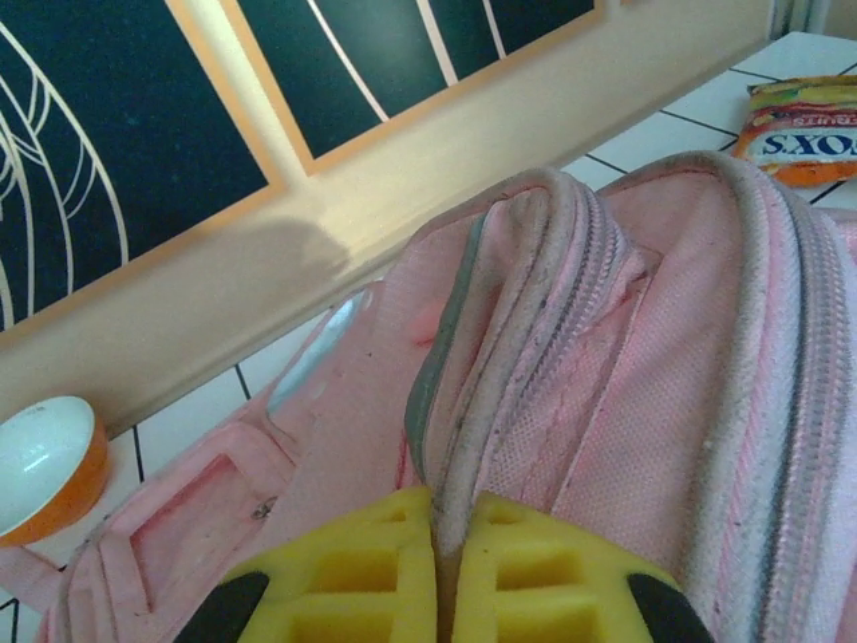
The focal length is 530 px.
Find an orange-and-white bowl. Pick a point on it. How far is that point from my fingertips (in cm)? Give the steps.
Where the fingertips would meet: pixel (433, 517), depth ≈ 9.4 cm
Orange-and-white bowl: pixel (55, 468), depth ≈ 40.6 cm
Ahead = object depth - fingertip depth = 40.6 - 9.4 = 31.2 cm
Right of the fingertips ≈ -28.9 cm
Down from the fingertips ≈ 7.7 cm
Total distance = √(ahead² + right² + down²) = √(31.2² + (-28.9)² + 7.7²) = 43.2 cm
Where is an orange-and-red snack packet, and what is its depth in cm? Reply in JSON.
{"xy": [798, 134], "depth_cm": 41.8}
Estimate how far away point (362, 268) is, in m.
0.521
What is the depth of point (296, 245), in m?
0.480
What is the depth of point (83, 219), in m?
0.391
